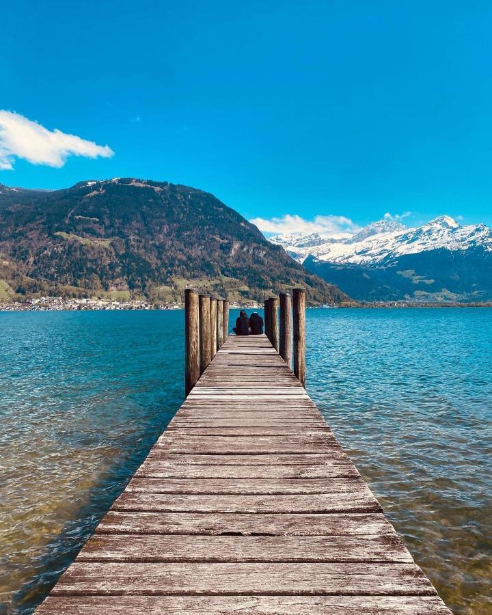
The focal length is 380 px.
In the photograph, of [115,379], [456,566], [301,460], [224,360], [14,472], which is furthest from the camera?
[115,379]

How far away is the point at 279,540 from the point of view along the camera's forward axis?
10.7 feet

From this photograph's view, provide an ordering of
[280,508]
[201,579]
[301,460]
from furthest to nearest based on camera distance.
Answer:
[301,460]
[280,508]
[201,579]

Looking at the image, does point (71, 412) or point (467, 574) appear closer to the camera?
point (467, 574)

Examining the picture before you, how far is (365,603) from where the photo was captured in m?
2.50

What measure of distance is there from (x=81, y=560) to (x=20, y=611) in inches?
134

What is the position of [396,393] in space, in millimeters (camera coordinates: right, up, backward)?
(7399, -4245, -18875)

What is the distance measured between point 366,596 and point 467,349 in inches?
1788

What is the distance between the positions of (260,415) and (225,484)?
9.97 feet

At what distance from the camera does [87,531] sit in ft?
23.0

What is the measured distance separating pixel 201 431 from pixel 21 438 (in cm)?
875

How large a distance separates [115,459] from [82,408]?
6578 millimetres

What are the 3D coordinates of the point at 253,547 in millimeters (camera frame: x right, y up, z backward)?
(59, -1963, -3150)

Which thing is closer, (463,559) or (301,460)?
(301,460)

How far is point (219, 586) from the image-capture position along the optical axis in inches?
105

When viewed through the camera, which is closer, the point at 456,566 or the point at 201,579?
the point at 201,579

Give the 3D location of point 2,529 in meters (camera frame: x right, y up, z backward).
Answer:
(-4.48, -4.08, -7.07)

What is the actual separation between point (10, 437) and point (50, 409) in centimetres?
377

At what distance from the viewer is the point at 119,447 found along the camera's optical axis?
11.5m

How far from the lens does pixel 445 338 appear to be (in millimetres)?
56312

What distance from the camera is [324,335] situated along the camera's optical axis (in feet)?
201

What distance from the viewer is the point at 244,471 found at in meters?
4.75

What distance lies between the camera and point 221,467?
4.88 meters
